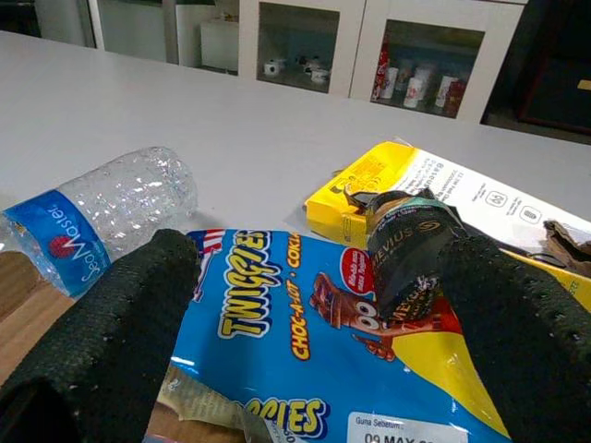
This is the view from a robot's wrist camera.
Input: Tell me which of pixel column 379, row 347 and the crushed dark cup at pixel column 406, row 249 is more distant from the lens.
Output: the crushed dark cup at pixel column 406, row 249
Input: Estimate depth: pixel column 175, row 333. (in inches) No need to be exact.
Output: 3 in
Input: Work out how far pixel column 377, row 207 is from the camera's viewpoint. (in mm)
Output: 193 mm
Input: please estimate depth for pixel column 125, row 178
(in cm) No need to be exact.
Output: 20 cm
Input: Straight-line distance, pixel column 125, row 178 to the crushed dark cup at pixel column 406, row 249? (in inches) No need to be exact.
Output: 6 in
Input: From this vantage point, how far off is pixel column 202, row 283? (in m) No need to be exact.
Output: 0.15 m
